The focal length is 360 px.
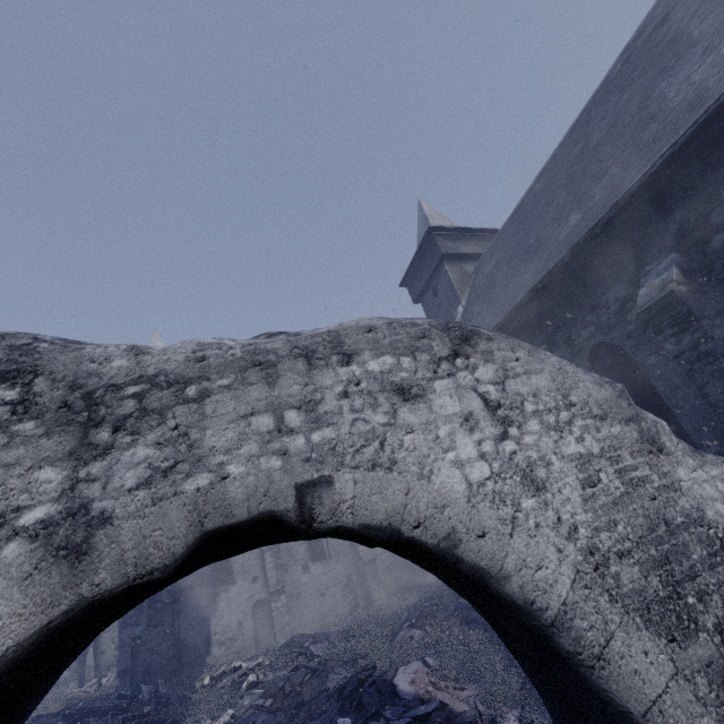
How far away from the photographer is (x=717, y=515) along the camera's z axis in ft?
5.83

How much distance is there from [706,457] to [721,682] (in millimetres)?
1037

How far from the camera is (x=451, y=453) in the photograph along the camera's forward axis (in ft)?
5.70

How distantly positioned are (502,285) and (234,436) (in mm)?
12251

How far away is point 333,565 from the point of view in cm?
1780

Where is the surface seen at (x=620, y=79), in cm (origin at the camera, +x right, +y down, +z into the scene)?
(711, -776, 995)

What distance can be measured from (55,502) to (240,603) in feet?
60.5

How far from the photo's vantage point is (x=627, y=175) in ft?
24.2

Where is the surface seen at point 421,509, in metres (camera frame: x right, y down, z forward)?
(0.26, 0.64, 1.58)

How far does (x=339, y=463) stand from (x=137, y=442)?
2.93 ft

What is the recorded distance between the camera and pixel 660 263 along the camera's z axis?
6.55 meters

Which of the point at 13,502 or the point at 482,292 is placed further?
the point at 482,292

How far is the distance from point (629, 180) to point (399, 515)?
8.65m

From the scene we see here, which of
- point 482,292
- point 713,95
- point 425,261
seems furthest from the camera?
point 425,261

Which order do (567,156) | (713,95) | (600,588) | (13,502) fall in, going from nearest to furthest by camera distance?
(13,502) → (600,588) → (713,95) → (567,156)

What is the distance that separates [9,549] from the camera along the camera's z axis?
1.33m

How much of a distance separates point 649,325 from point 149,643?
1922 centimetres

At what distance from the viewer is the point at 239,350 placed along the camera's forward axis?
186 cm

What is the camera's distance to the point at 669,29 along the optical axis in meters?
8.37

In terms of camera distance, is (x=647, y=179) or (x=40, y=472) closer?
(x=40, y=472)

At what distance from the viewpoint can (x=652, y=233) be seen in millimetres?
6875

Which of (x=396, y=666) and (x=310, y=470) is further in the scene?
(x=396, y=666)

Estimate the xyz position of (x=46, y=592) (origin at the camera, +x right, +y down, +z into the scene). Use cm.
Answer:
(-111, 81, 127)
